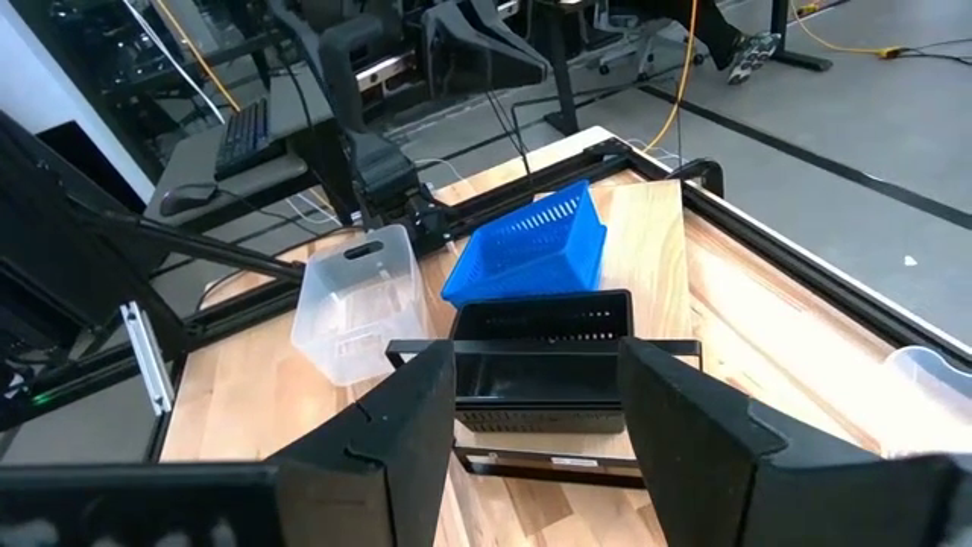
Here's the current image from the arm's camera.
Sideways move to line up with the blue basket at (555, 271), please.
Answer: About 40 mm right, I think.
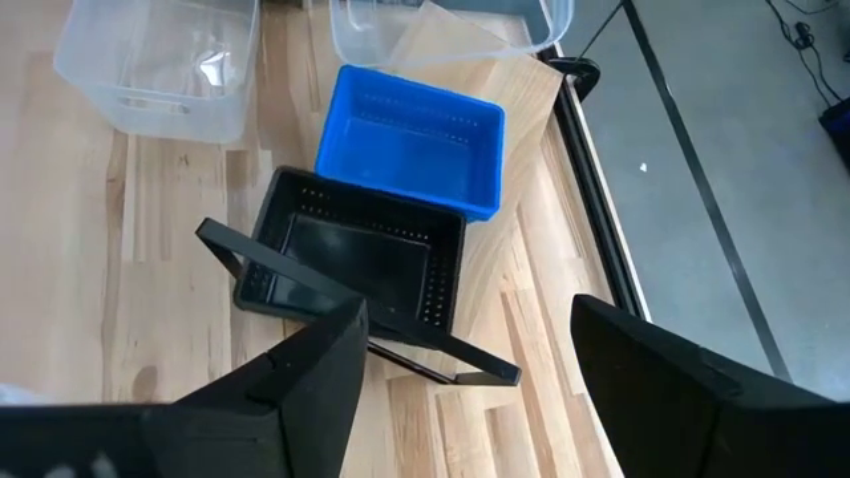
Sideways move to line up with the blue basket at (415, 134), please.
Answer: About 31 mm left, I think.
